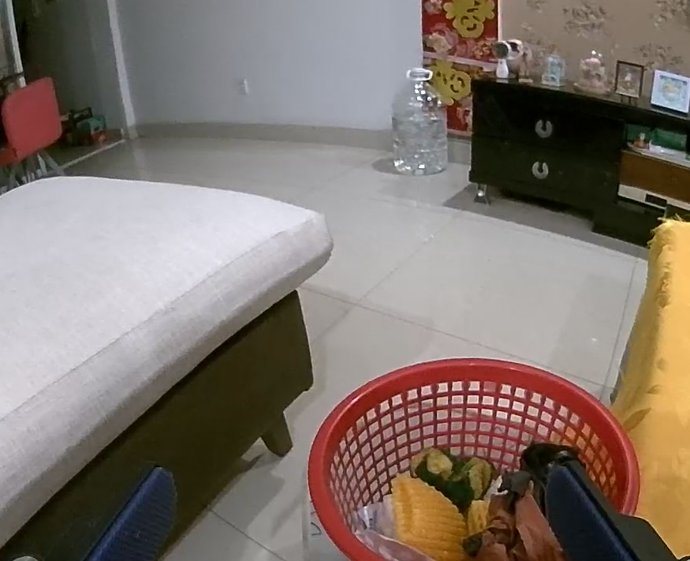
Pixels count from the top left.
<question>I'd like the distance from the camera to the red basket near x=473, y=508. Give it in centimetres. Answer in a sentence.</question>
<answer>From the viewpoint of this photo, the red basket near x=473, y=508 is 28 centimetres away.</answer>
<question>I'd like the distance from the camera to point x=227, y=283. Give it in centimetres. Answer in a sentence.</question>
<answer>From the viewpoint of this photo, point x=227, y=283 is 49 centimetres away.</answer>
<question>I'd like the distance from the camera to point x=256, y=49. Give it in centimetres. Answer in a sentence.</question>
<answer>From the viewpoint of this photo, point x=256, y=49 is 246 centimetres away.</answer>
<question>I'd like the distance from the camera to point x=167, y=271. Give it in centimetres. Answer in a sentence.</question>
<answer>From the viewpoint of this photo, point x=167, y=271 is 47 centimetres away.</answer>
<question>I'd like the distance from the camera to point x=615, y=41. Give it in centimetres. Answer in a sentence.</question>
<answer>From the viewpoint of this photo, point x=615, y=41 is 146 centimetres away.</answer>
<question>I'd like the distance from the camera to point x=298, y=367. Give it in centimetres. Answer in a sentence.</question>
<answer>From the viewpoint of this photo, point x=298, y=367 is 68 centimetres away.</answer>
